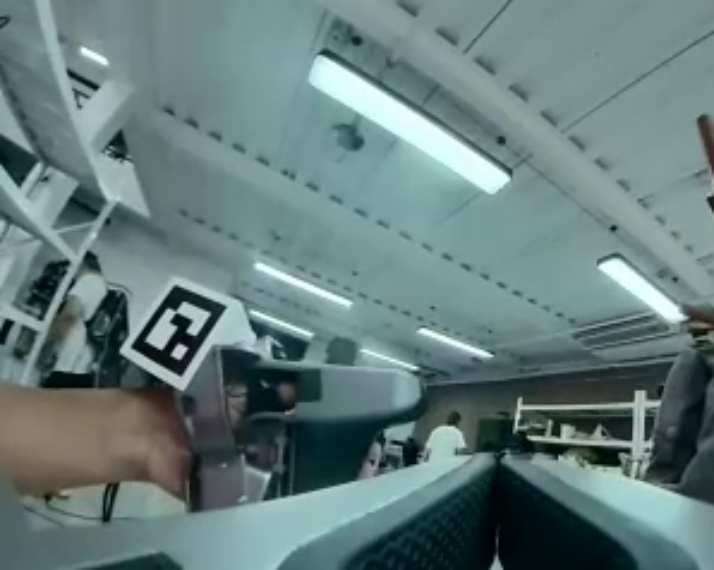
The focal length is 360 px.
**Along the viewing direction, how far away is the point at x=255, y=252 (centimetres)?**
~517.3 cm

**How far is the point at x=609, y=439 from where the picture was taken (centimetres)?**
~332.2 cm

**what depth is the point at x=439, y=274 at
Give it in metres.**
~3.872 m

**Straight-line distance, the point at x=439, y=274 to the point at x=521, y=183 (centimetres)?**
~175.7 cm

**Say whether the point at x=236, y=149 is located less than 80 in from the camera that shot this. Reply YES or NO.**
NO

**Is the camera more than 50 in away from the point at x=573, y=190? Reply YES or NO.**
YES

